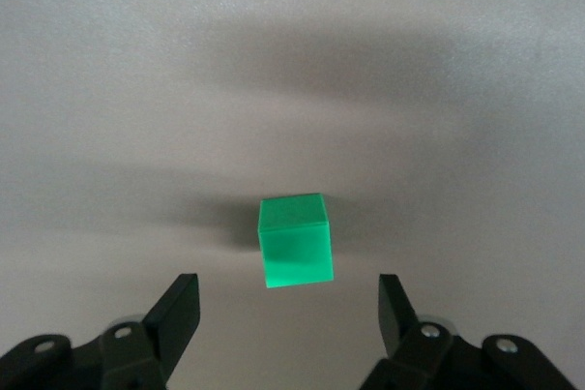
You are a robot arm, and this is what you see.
Tell me the up/down offset of the bright green cube seen at [293, 225] relative to the end effector's line of sight in the wrist image.

up by 3.1 cm

Along the approach vector, what's the offset from the TCP to the bright green cube seen at [293, 225]?

1.5 cm

